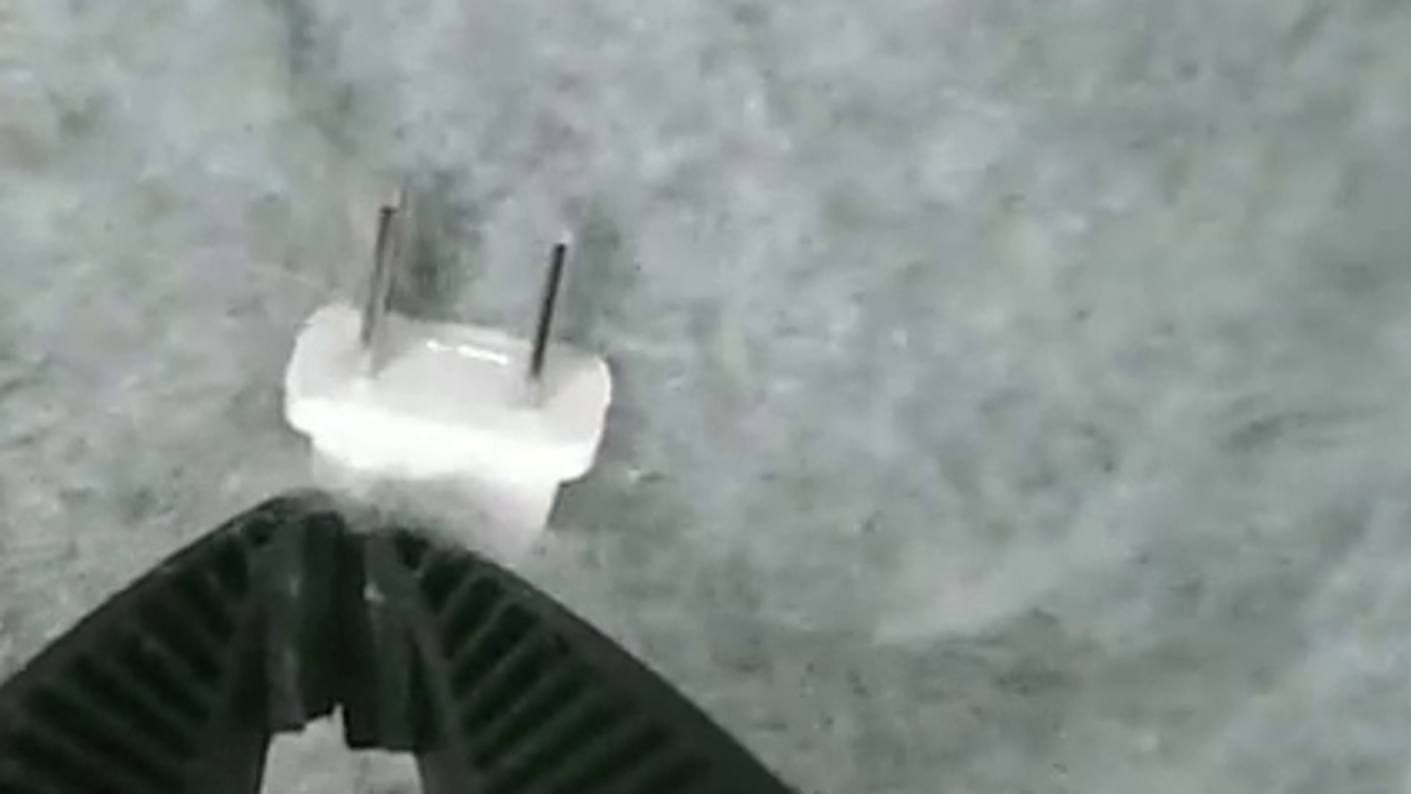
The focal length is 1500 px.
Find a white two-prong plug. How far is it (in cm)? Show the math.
Position in the image: (458, 428)
Edge pixels: (319, 314), (603, 430)
Apparent span = √((603 - 319)² + (430 - 314)²) = 307 px
Real span ≈ 2.5 cm
Depth = focal length × real span / apparent span = 1500 × 2.5 / 307 = 12.2 cm
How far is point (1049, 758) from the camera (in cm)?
14.0
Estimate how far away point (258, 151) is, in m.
0.115
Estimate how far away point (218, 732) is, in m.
0.100
